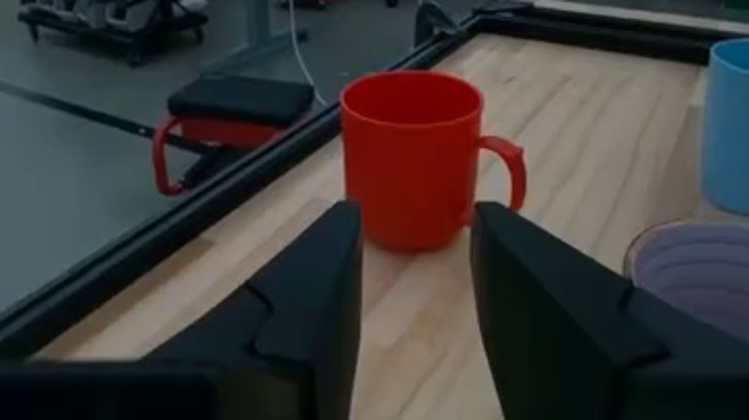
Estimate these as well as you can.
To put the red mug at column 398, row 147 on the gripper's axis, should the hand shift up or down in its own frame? down
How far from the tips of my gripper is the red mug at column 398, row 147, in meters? 0.251
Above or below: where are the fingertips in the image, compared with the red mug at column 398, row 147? below
